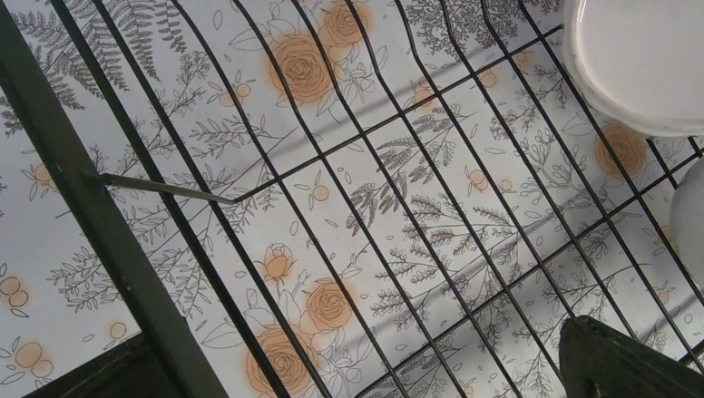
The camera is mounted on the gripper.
farther from camera: pixel [552, 33] than pixel [249, 189]?
yes
Checking: how far is pixel [41, 357] from my camera right now? [cm] Digits only.
20.8
How far is pixel [370, 20] from where the picture was taken? [cm] Digits only.
24.9
Does the camera see pixel [307, 111] at a greater distance than pixel [185, 355]?
yes
